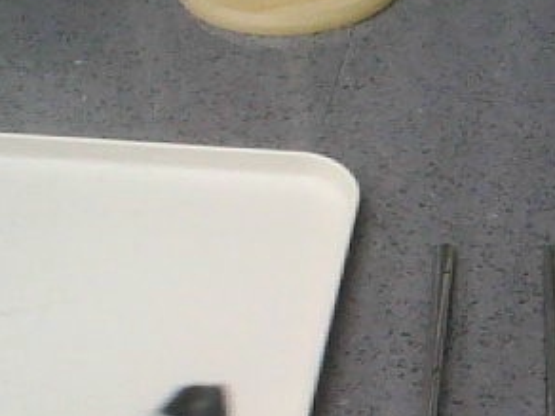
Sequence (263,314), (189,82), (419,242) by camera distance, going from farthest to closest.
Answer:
(189,82) → (419,242) → (263,314)

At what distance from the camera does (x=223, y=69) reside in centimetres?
54.4

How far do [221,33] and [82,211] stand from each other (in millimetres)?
177

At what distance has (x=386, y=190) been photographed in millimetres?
447

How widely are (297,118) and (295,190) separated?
0.065 metres

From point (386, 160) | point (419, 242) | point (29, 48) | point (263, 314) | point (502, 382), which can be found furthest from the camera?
point (29, 48)

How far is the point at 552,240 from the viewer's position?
409mm

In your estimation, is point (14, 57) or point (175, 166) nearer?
point (175, 166)

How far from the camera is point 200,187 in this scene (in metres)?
0.456

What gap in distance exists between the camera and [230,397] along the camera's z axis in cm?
35.7

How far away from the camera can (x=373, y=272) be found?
40.4cm

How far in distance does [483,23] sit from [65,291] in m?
0.305

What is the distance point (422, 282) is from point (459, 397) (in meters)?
0.063

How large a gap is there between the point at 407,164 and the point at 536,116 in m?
0.081

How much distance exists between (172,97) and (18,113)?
0.264 feet

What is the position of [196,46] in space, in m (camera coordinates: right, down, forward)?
(-0.048, -0.096, 0.566)

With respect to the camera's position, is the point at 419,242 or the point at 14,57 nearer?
the point at 419,242

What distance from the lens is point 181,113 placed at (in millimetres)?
511

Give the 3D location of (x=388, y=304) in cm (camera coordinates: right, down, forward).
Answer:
(4.6, 4.0, 38.8)

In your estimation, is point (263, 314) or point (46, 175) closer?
point (263, 314)

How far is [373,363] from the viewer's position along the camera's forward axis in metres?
0.364

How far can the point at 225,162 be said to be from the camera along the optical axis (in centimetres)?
46.1

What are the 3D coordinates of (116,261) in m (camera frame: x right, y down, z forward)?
(-0.069, 0.023, 0.420)
